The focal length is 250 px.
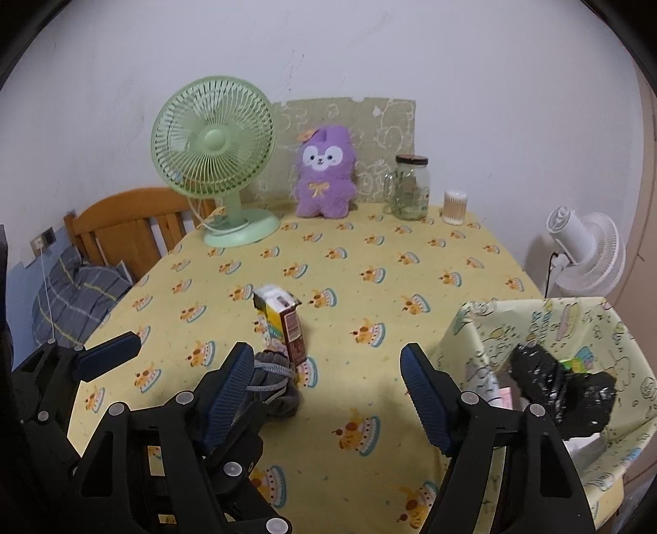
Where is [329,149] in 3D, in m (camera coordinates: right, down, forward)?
(0.008, -0.289, 0.501)

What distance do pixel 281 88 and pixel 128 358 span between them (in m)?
0.629

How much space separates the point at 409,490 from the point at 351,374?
123 mm

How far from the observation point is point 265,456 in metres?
0.162

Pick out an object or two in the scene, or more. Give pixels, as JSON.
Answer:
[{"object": "patterned fabric bin", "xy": [575, 329]}, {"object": "black crumpled bag", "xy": [563, 382]}]

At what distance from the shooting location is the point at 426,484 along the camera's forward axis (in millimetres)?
133

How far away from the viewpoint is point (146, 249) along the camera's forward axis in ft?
2.504

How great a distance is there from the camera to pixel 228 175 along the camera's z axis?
373 mm

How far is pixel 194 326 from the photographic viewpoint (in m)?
0.289

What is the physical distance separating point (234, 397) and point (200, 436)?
0.086ft

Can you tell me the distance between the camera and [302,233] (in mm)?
492

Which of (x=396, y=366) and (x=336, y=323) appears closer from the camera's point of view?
(x=396, y=366)

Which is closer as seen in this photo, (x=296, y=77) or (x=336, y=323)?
(x=336, y=323)

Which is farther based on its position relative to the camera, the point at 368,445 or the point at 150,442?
the point at 368,445

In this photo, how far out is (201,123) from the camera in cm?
30.3

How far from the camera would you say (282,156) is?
1.916 ft

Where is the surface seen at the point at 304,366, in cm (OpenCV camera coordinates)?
(-2.1, 8.3, 23.9)

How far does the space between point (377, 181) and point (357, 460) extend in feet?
1.955
